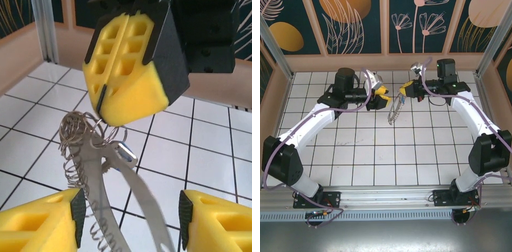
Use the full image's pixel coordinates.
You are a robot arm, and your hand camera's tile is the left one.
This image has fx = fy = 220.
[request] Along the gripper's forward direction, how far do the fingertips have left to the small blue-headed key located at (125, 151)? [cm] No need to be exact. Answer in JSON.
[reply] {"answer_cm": 5}
